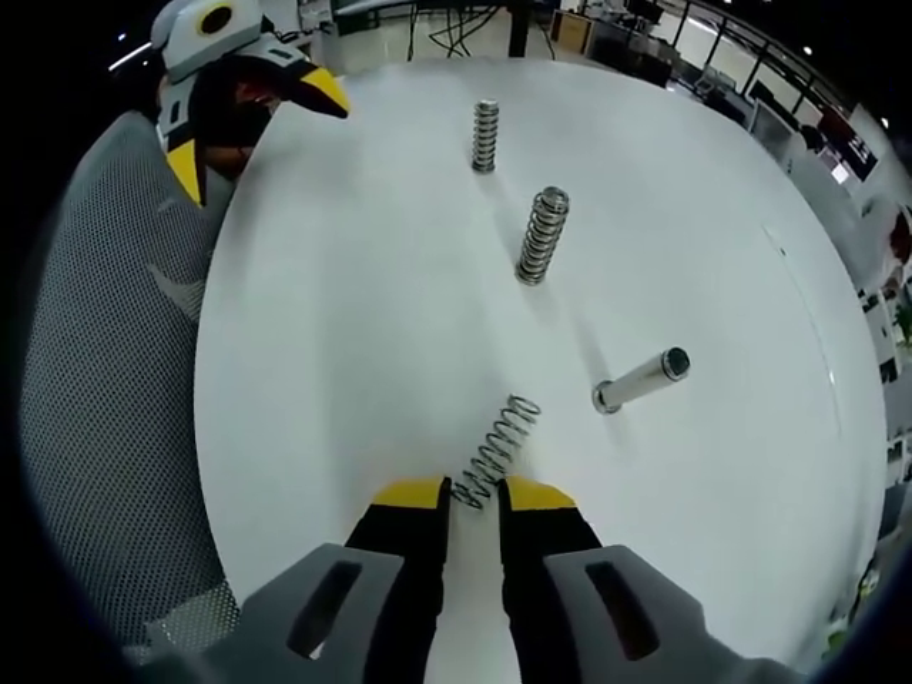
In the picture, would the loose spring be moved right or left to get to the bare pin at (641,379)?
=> right
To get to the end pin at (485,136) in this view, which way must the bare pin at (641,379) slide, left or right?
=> left
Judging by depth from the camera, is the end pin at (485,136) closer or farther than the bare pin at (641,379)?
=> farther
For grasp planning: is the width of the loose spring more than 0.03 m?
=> no
